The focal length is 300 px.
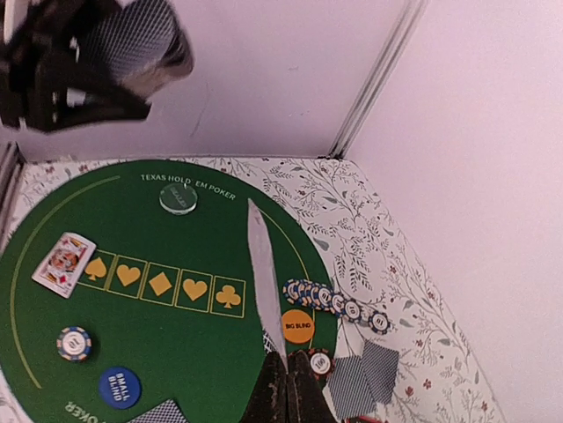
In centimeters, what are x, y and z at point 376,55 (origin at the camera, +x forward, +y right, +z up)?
(56.7, 20.0, 33.0)

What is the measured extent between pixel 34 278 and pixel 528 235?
0.697 metres

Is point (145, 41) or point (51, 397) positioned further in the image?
point (51, 397)

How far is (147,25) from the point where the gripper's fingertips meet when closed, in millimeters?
185

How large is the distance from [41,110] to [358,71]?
1.963 feet

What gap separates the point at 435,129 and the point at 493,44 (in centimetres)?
19.6

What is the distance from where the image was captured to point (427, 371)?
0.384m

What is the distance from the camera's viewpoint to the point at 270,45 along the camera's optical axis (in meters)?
0.483

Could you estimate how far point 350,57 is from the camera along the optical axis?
553 millimetres

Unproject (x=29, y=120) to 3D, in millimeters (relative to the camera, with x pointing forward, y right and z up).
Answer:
(137, -161, 57)

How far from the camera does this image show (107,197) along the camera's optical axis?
41.1 centimetres

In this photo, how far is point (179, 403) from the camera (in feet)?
0.874

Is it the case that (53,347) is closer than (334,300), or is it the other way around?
(53,347)

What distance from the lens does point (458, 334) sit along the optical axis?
1.474ft

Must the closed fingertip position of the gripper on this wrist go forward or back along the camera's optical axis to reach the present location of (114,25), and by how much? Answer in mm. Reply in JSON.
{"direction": "forward", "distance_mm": 43}

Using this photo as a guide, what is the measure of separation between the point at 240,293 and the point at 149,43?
0.320 m

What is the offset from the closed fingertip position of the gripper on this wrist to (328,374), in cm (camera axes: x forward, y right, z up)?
(22.1, 5.2, -14.0)

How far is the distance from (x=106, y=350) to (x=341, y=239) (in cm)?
40.4

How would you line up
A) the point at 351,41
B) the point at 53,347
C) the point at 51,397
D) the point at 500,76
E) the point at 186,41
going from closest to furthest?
the point at 186,41
the point at 51,397
the point at 53,347
the point at 500,76
the point at 351,41

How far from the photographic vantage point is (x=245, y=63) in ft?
1.624

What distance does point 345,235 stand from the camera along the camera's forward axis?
527 mm

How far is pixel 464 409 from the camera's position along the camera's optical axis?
13.66 inches

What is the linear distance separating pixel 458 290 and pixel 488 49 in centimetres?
42.6

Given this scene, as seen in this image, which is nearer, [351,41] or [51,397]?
[51,397]

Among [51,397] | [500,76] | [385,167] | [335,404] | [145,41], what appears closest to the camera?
[145,41]

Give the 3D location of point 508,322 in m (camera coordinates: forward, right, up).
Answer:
(0.375, 0.372, -0.187)

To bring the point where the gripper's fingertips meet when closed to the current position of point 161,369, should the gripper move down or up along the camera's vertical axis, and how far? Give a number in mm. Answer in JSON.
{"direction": "down", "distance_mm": 126}
